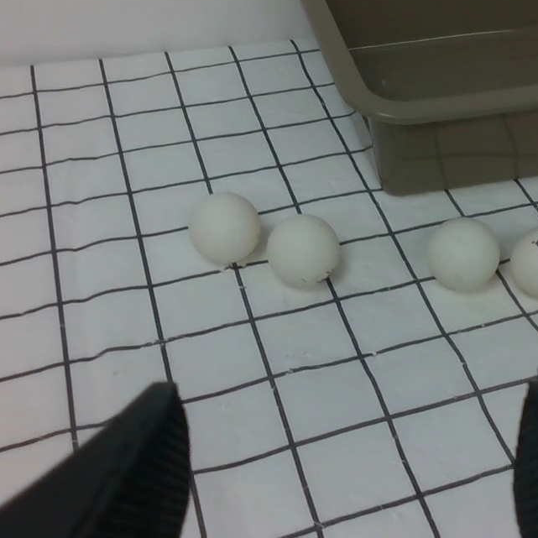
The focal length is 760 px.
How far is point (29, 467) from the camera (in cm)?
34.6
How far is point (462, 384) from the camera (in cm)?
38.8
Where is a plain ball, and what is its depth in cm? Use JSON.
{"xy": [463, 245], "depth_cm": 41.0}
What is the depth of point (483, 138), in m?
0.45
